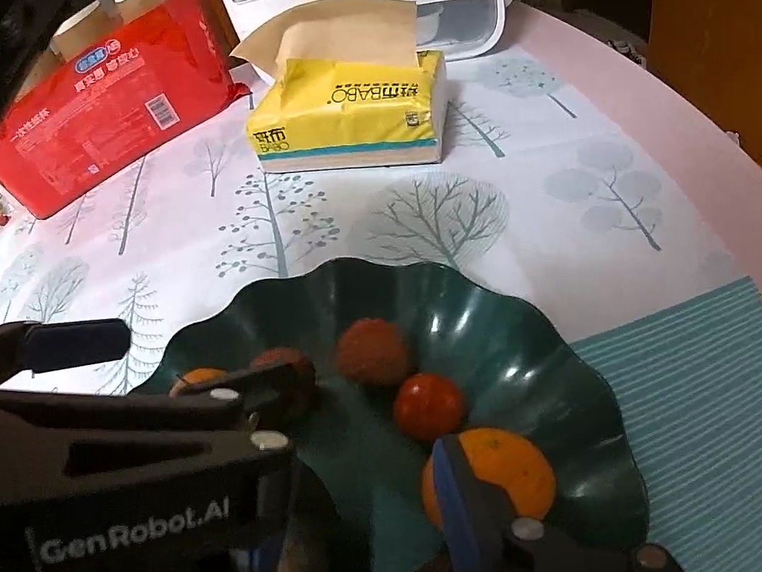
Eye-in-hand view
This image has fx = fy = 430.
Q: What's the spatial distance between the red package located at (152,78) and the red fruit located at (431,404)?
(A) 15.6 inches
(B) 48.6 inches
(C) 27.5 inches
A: A
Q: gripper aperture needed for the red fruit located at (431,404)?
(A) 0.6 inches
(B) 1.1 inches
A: B
